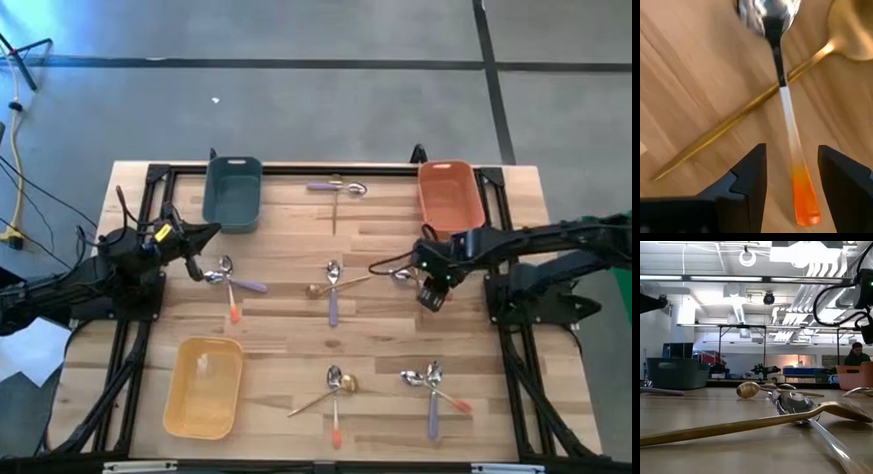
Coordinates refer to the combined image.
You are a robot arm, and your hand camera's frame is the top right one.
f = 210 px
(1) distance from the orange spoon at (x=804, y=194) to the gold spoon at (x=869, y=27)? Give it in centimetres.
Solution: ~9.9 centimetres
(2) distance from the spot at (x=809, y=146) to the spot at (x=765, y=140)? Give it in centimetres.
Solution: ~2.7 centimetres
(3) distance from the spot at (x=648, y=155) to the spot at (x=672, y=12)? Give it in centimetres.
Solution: ~8.6 centimetres
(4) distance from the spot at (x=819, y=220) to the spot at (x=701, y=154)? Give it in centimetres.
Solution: ~8.4 centimetres
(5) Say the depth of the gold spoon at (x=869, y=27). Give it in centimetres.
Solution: ~10.0 centimetres
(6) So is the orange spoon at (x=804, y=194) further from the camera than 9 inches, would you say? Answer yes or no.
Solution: no
